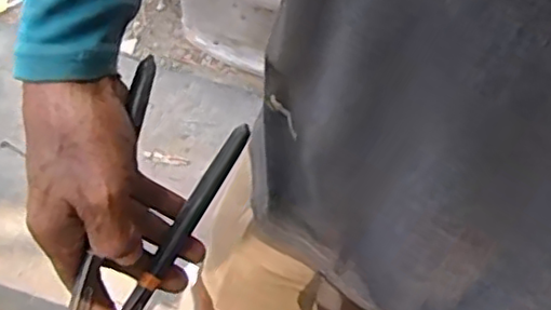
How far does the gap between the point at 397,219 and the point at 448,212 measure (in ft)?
0.20

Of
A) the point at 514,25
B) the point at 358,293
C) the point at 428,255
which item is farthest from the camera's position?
the point at 358,293

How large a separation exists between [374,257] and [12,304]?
0.94 meters

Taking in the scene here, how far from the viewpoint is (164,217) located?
0.45 meters

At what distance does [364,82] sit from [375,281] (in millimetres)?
223

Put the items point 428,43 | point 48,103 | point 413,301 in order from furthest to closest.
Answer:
point 413,301 > point 48,103 > point 428,43

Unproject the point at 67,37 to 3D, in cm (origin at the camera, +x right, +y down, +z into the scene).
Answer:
(-10.7, -6.0, 35.7)

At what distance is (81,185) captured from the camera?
356 mm

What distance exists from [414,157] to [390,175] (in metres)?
0.04

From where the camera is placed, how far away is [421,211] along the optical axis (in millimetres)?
356

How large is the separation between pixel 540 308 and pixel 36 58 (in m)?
0.27

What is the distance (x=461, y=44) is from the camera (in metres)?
0.24

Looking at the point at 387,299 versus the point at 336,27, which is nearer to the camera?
the point at 336,27

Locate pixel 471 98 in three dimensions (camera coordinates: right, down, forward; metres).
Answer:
(0.070, -0.020, 0.257)

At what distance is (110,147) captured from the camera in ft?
1.18

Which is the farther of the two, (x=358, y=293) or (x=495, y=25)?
(x=358, y=293)

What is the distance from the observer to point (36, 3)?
35.2cm

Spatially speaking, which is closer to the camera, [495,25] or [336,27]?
[495,25]

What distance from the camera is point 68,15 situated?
1.177ft

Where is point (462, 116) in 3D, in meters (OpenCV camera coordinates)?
(0.070, -0.014, 0.268)

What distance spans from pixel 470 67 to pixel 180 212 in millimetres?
249

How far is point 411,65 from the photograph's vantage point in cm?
27.4

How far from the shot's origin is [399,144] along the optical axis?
328mm
